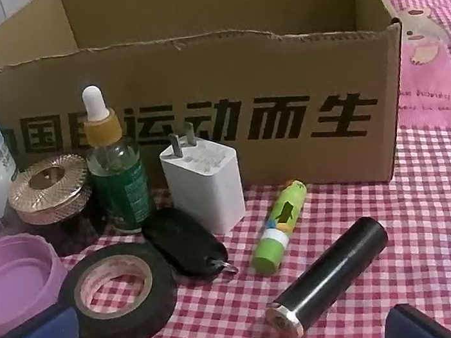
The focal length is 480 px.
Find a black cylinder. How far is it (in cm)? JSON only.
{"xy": [329, 278], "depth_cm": 24.2}
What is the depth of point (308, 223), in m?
0.30
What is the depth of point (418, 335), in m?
0.11
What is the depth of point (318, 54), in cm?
25.7
